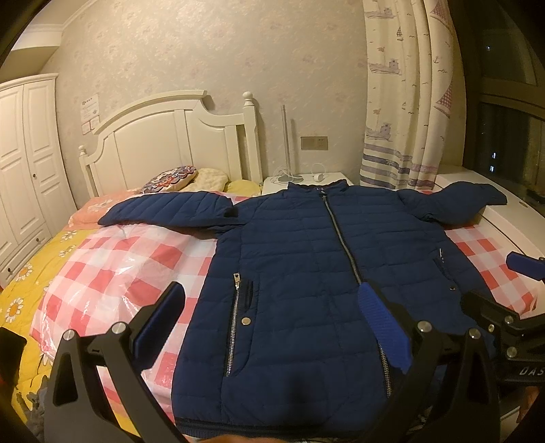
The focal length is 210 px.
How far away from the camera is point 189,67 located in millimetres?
990

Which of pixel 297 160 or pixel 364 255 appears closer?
pixel 364 255

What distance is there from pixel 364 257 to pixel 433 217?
9.97 inches

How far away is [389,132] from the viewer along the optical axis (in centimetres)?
87.5

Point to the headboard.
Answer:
(177, 136)

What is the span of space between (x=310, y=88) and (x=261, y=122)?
1.236ft

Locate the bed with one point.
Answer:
(41,279)

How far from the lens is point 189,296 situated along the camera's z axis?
33.3 centimetres

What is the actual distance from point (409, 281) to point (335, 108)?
1.19 metres

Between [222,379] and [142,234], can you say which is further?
[142,234]

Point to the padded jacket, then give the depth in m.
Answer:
(307,259), 0.364 m

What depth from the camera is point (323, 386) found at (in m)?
0.17

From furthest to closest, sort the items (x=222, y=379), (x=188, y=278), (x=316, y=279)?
1. (x=188, y=278)
2. (x=316, y=279)
3. (x=222, y=379)

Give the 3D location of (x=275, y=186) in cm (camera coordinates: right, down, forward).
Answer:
(2.2, -21.0, 117.5)

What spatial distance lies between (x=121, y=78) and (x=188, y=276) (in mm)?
1609

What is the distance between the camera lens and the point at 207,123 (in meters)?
1.15

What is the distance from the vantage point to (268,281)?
327mm

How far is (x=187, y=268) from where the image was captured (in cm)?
39.7

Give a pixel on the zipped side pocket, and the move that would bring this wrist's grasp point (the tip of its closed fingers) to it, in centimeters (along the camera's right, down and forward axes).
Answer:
(238, 307), offset (-4.7, 8.8, 16.0)

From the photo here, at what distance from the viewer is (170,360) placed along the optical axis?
0.702ft

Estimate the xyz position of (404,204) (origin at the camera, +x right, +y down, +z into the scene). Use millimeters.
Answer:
(374, -54, 501)
